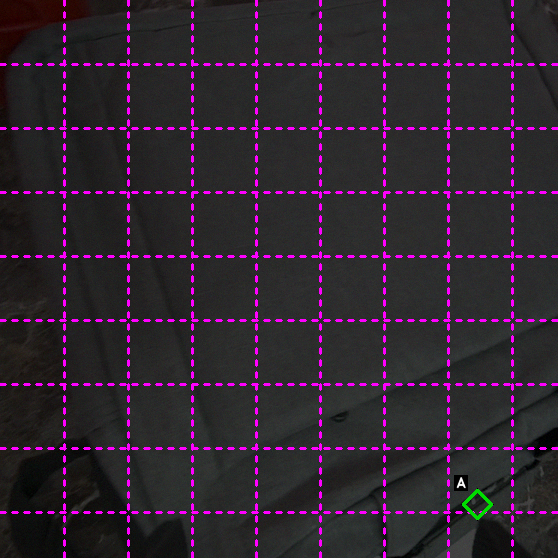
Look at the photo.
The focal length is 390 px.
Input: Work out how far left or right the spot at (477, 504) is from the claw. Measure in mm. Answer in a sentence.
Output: Seen from the wrist camera, the spot at (477, 504) is offset from the fingertips by 97mm to the right.
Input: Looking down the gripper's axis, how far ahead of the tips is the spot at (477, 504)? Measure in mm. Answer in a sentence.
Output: The axial distance from the jaws to the spot at (477, 504) is 111mm.
